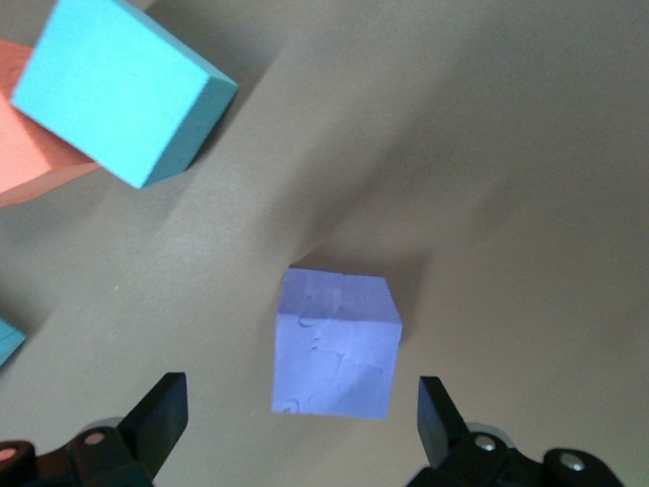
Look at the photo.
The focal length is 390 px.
For a person standing where the camera is and facing the same way, which hand, left or right, is farther from the blue block located at x=109, y=80? Format: JSON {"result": "right"}
In the OpenGL convention, where the camera looks down the negative z axis, which object has the more negative z value, the blue block located at x=109, y=80 or the cube located at x=12, y=337? Format: JSON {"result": "the cube"}
